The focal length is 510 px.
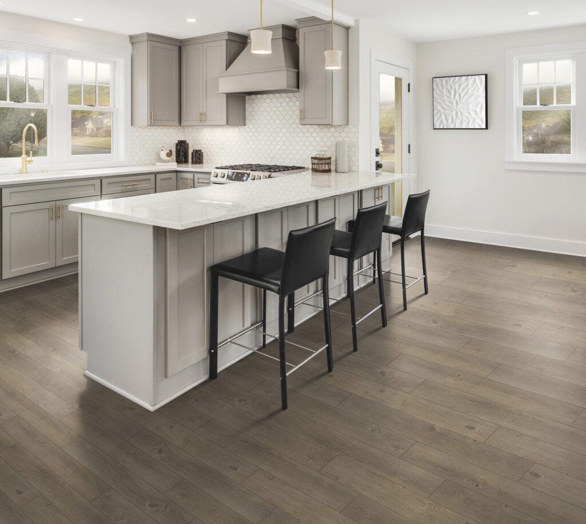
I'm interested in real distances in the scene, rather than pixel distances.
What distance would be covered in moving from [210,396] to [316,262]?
888 mm

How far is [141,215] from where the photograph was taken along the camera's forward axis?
2428mm

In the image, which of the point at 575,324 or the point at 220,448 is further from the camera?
the point at 575,324

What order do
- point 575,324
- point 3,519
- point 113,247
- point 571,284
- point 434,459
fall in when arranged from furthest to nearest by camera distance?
point 571,284, point 575,324, point 113,247, point 434,459, point 3,519

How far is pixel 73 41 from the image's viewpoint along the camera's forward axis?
5.30 m

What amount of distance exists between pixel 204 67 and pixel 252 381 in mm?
4318

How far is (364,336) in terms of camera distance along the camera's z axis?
3.44 metres

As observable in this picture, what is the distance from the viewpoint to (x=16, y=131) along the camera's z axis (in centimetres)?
509

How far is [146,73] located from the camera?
583 centimetres

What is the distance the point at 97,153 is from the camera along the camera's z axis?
5867 millimetres

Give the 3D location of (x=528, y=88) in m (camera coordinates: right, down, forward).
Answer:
(2.62, -1.93, 5.71)

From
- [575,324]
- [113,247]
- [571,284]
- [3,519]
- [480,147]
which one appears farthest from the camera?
[480,147]

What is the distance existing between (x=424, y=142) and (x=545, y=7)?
210 centimetres

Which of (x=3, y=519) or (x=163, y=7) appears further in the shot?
(x=163, y=7)

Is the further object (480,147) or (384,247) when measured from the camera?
(480,147)

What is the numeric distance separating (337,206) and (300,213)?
1.82ft

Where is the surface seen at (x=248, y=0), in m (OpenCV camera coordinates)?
(-0.38, -2.24, 4.39)

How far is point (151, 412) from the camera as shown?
2.51 m

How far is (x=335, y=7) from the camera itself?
15.1ft

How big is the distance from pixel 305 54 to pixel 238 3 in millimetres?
895

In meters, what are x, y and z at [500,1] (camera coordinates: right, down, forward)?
(1.79, -2.25, 4.44)

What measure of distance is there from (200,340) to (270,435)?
27.4 inches

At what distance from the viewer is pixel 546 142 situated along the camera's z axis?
571 centimetres
